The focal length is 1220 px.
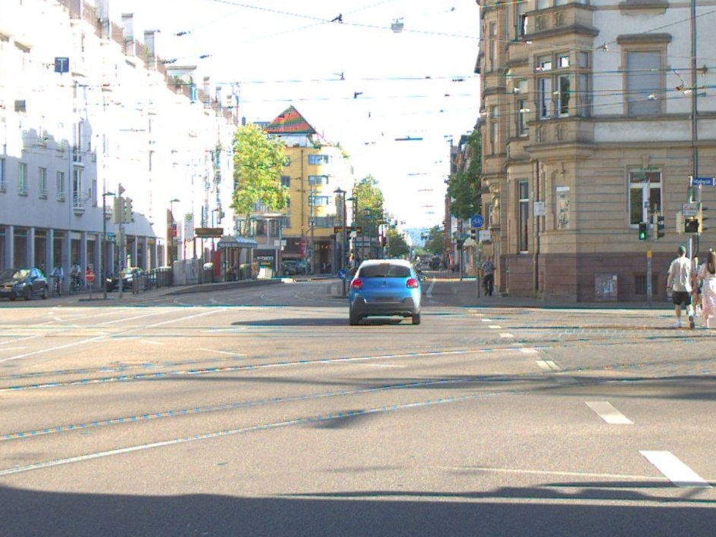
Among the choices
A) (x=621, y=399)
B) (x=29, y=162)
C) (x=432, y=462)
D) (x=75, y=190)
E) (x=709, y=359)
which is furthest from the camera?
(x=75, y=190)

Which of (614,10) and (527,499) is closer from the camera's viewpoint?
(527,499)

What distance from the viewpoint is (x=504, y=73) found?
172ft

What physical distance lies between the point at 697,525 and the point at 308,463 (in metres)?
3.17

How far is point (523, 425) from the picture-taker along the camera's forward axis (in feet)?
37.3

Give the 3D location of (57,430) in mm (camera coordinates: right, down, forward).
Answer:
(-2757, 1418, 11493)

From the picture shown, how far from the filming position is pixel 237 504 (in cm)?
792

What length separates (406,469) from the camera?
903cm

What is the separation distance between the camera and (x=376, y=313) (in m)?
28.0

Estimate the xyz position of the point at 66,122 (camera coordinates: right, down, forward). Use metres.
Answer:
(-17.02, -8.15, 72.44)

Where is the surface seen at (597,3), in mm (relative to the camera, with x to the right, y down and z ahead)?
(8702, -9214, 43934)

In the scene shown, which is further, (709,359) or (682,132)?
(682,132)

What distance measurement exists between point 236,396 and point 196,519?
659 centimetres

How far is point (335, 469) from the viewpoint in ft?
29.8

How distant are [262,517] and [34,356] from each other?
14738 mm

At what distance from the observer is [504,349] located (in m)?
21.2

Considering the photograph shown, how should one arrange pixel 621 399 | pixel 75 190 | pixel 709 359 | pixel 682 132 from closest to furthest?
1. pixel 621 399
2. pixel 709 359
3. pixel 682 132
4. pixel 75 190

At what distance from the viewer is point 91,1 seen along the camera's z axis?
250 feet

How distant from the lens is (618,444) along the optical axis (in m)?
10.2

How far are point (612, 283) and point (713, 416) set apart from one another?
3192 cm

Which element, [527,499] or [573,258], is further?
[573,258]

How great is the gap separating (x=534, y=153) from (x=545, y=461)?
119 ft

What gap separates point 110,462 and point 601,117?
36595 millimetres
